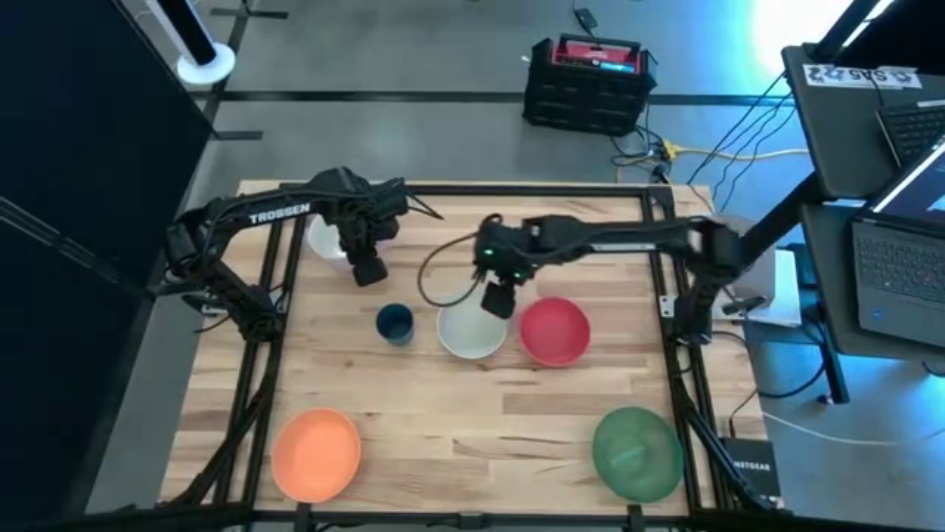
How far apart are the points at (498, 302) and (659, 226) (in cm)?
31.4
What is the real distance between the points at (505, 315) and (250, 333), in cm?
51.0
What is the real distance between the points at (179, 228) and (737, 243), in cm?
82.8
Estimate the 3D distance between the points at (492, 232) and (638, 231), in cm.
22.6
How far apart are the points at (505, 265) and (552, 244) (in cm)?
13.8
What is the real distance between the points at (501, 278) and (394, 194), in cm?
25.4
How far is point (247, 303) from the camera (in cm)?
88.2
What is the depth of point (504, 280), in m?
0.897
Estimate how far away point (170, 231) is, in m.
0.690
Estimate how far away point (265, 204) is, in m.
0.701
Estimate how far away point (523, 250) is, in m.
0.774
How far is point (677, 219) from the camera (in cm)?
68.6
